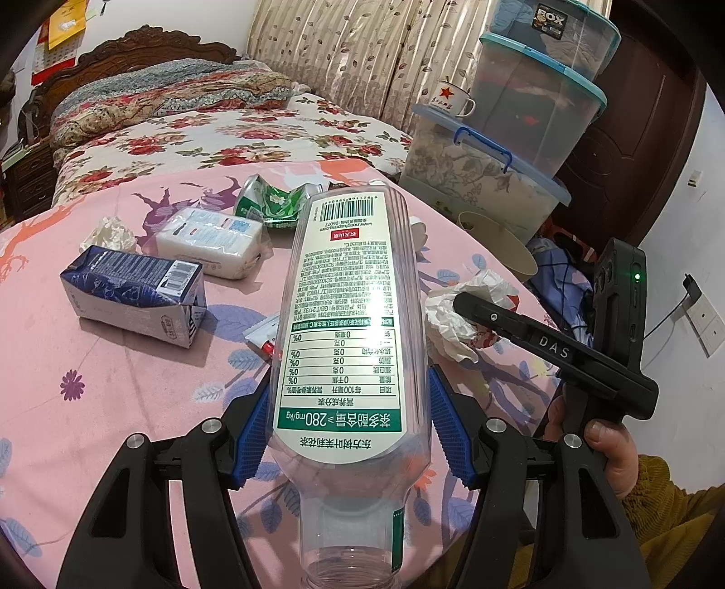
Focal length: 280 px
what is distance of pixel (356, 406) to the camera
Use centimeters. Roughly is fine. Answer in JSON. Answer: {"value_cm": 8}
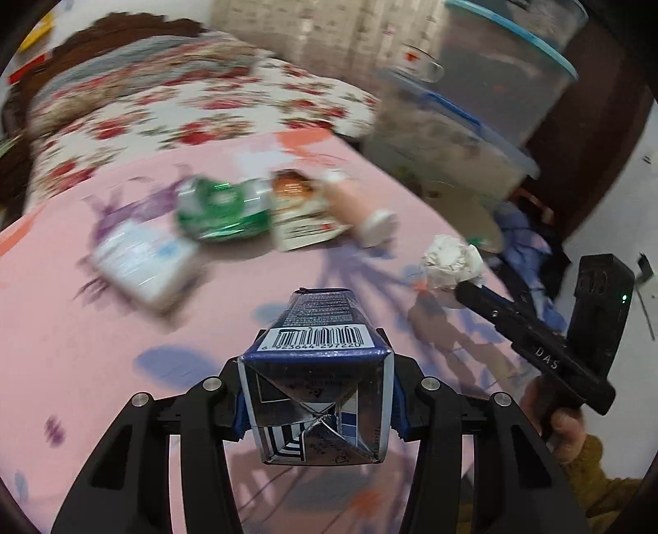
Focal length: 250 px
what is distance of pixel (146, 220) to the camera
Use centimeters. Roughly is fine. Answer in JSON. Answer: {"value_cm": 24}
